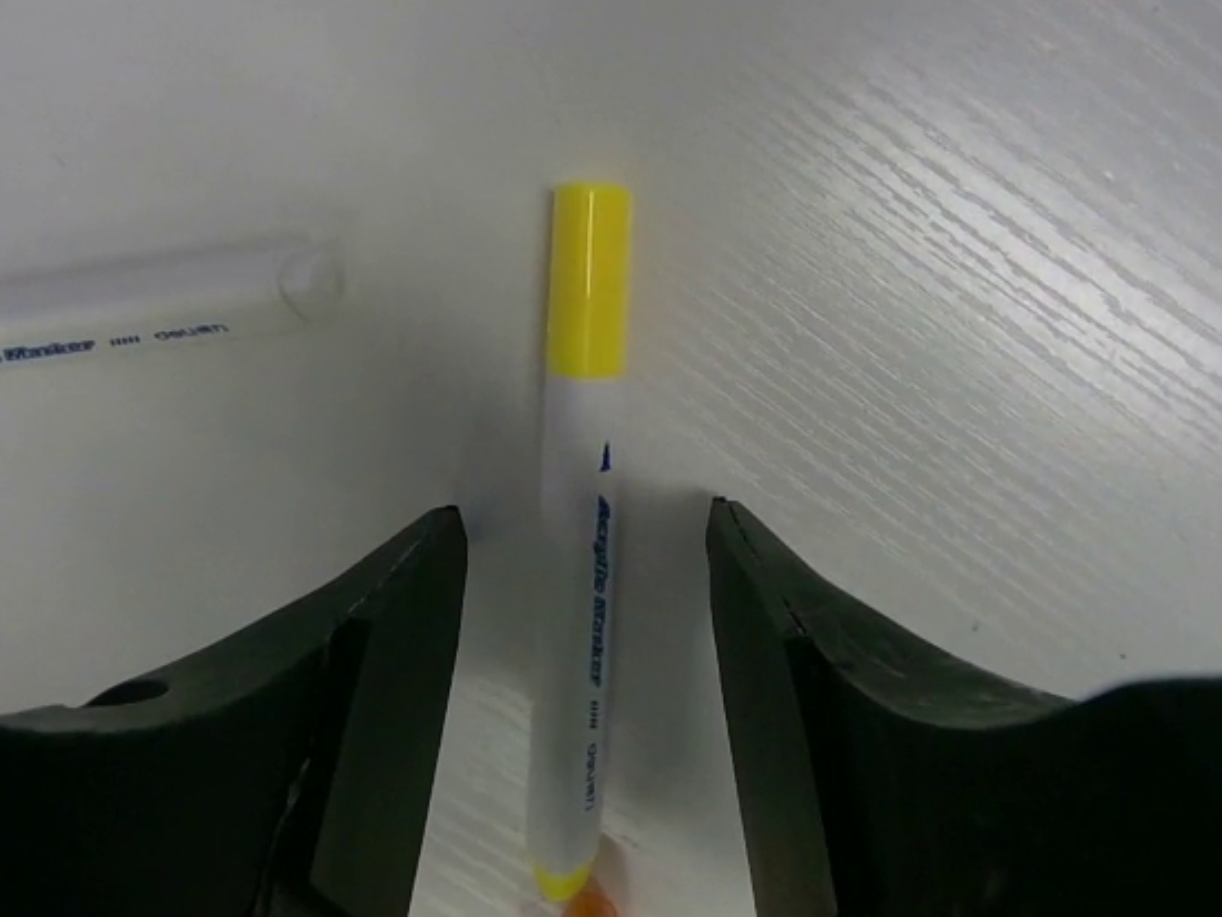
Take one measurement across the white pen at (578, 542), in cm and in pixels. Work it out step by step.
Actual span ≈ 1.2 cm
Edges: (544, 541), (613, 544)
Span in pixels = √((613 − 544)² + (544 − 541)²) = 69 px
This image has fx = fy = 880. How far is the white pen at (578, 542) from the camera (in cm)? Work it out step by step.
Depth = focal length × actual span / span in pixels = 880 × 1.2 / 69 = 15.3 cm
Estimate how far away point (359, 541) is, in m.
0.156
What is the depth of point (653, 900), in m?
0.164
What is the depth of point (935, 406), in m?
0.149
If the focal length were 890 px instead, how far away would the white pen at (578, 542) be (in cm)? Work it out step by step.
Depth = focal length × actual span / span in pixels = 890 × 1.2 / 69 = 15.5 cm
